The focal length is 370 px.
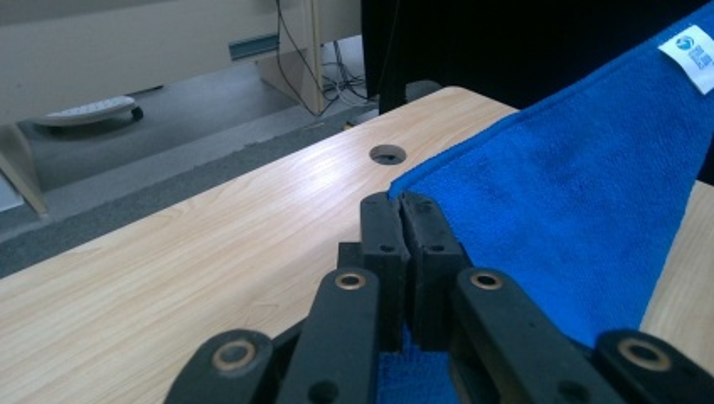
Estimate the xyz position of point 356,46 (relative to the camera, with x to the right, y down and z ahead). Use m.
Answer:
(-0.008, -0.874, 2.044)

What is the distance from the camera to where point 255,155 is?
59.24 inches

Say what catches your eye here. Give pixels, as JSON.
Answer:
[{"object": "blue cloth", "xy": [571, 209]}]

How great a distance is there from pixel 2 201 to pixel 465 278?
1.555 m

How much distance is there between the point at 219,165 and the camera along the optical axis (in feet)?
4.747

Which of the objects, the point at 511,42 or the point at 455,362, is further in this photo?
the point at 511,42

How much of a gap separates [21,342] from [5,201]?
120.7 centimetres

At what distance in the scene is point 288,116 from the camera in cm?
175.7

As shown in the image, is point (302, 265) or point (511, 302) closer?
point (511, 302)

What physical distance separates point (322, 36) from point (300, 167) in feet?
4.329

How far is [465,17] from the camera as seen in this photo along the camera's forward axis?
1382 mm

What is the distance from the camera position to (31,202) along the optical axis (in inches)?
46.89

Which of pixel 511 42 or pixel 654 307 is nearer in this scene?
pixel 654 307

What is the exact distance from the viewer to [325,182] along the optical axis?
0.442 metres

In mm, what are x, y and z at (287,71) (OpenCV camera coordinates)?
(-352, -652, 1822)

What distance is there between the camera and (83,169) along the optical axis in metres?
1.421

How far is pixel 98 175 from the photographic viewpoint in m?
1.391

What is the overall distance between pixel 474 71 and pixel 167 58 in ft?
3.764
